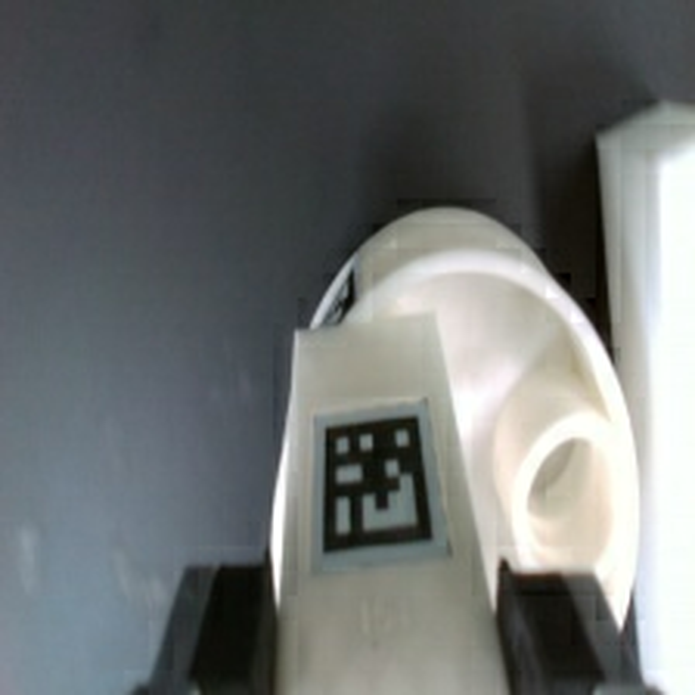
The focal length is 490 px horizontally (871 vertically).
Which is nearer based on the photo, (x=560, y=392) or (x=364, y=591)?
(x=364, y=591)

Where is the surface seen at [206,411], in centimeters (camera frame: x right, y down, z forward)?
(-4.7, 1.3, 15.9)

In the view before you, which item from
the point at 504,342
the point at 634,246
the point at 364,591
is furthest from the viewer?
the point at 504,342

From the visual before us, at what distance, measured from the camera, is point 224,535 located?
0.167 m

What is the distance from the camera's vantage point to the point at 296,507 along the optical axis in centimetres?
8.1

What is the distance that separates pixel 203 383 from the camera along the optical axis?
0.515ft

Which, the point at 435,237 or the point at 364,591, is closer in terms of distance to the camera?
the point at 364,591

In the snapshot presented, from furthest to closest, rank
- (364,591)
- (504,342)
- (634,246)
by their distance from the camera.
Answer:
(504,342)
(634,246)
(364,591)

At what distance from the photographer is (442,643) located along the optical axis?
68 mm

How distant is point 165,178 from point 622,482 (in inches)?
5.71

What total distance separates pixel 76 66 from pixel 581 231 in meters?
0.151

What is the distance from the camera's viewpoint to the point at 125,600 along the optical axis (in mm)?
171

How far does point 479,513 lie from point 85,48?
0.469 ft

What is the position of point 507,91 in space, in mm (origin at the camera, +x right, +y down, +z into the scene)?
(45, -41, 143)

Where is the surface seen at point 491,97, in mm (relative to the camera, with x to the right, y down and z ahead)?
(41, -40, 144)

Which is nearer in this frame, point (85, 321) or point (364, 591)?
point (364, 591)

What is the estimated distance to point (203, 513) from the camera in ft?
0.543

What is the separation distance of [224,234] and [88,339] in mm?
48

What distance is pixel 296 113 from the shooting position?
143 millimetres

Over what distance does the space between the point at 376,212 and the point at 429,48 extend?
3.0 cm

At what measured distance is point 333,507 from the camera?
0.262 feet

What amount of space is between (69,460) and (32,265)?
3.7cm

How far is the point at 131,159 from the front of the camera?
0.471 feet
